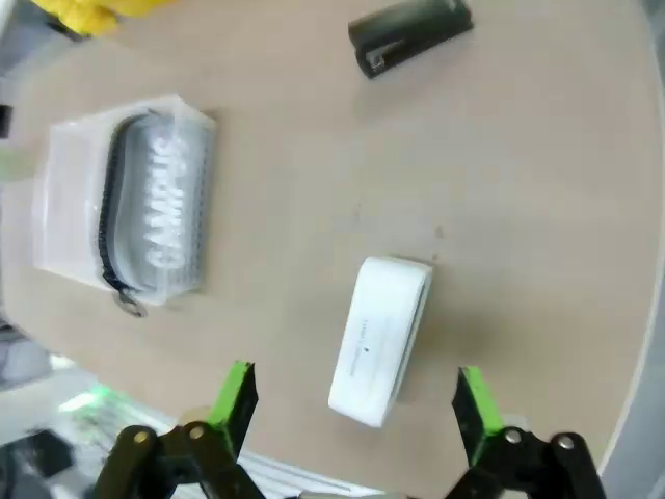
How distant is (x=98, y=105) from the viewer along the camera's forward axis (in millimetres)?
549

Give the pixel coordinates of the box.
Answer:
[379,337]

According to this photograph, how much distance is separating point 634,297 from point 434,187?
20.4 cm

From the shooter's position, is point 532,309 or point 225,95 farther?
point 225,95

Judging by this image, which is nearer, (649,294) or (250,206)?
(649,294)

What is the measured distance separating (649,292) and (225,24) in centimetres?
55.2

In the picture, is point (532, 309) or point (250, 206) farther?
point (250, 206)

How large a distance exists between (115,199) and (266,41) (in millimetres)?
245

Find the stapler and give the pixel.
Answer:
(410, 31)

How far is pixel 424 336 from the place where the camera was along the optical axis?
0.332 metres

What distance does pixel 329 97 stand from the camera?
1.158 ft

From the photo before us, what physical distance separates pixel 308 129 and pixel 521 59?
8.54 inches

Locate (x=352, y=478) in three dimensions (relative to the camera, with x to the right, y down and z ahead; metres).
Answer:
(0.030, 0.247, 0.382)

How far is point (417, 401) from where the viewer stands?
34.4 centimetres

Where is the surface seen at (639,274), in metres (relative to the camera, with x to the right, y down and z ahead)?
(0.262, 0.011, 0.240)

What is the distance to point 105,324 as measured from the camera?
0.530m

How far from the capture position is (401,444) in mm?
356

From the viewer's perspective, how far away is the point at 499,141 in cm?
28.5

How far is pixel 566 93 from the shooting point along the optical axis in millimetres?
252
